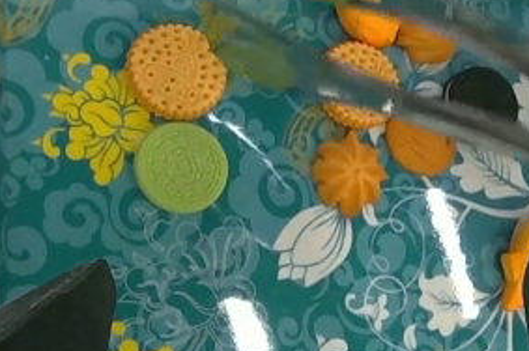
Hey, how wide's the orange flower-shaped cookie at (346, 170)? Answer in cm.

3.5 centimetres.

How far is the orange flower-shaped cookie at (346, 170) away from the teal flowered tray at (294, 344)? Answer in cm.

9.2 centimetres.

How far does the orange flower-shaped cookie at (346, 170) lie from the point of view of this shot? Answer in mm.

380 millimetres.

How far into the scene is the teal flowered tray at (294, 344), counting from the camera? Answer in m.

0.360 metres.

